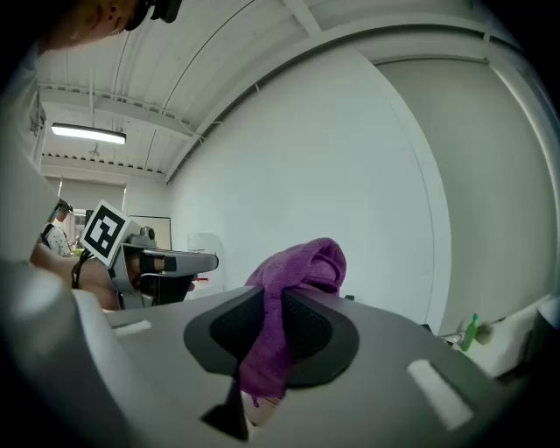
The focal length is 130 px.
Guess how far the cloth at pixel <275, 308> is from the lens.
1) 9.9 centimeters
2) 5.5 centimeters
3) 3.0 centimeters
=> 1
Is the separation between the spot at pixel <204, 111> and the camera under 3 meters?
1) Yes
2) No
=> 1
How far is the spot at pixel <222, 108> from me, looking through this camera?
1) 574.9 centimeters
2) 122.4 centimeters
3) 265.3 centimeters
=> 2
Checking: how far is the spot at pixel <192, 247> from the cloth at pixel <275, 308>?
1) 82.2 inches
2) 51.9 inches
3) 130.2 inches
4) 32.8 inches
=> 2
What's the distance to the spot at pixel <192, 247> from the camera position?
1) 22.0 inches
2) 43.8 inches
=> 2
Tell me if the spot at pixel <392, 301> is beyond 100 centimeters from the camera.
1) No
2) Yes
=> 1
